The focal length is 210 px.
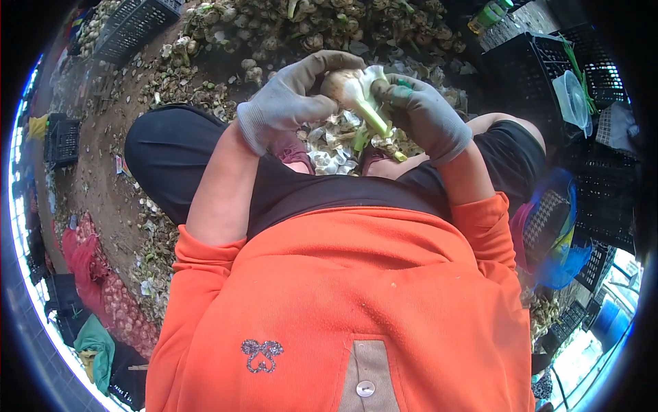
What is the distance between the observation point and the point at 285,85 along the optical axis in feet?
0.61

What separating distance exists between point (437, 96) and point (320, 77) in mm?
139

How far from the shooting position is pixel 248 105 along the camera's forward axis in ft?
0.63

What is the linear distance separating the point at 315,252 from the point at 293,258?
0.062 ft

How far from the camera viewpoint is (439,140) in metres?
0.21

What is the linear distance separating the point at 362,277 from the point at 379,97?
0.20 meters

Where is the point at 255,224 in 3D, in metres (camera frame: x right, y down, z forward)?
(-0.096, 0.015, 0.278)

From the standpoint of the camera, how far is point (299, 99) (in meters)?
0.19

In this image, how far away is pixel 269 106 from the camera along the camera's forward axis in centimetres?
18.8

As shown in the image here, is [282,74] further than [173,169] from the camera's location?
No

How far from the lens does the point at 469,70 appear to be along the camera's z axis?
47.8 cm

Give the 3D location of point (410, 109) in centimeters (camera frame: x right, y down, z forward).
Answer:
(9.7, -11.9, 20.8)

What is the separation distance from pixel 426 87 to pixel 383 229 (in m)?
0.18

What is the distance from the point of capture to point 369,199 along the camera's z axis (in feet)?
0.76

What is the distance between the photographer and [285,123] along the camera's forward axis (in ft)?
0.64

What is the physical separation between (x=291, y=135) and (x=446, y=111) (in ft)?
1.39

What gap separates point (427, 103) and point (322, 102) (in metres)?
0.11

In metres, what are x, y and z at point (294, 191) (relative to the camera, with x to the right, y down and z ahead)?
(-0.040, -0.028, 0.266)

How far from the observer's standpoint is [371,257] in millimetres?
166
